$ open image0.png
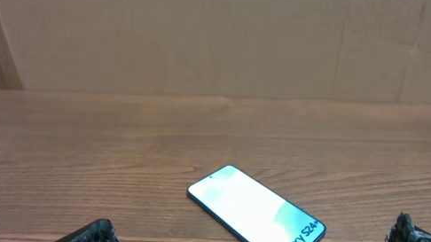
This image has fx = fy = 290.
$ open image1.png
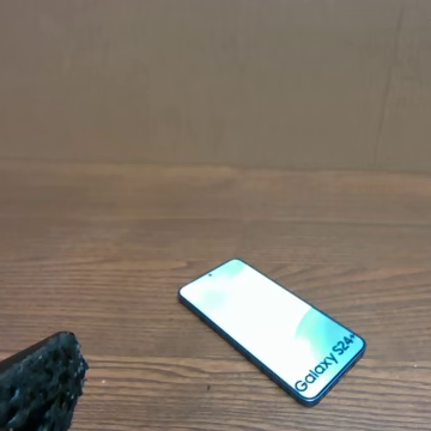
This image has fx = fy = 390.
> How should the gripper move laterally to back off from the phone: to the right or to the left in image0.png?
left
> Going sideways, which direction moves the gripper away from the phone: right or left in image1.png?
left
